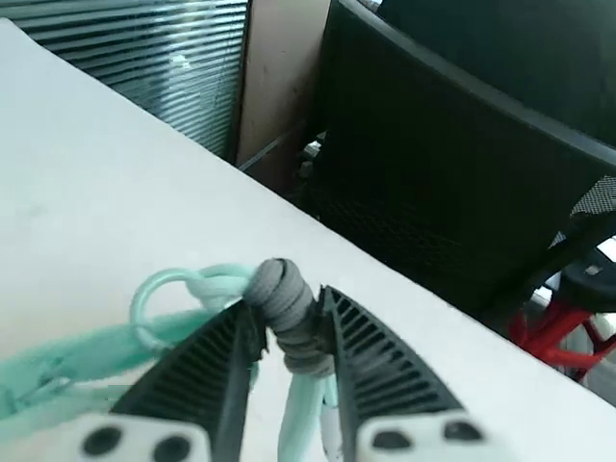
[request] If you stretched a string from the black chair located at (x=452, y=193) straight to the point at (x=98, y=44), how long would it be? (Unit: m)
Don't guess: give 'N/A' if it isn't shown.
[reply] 0.815 m
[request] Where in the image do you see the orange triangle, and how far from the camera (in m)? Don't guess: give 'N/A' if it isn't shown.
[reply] N/A
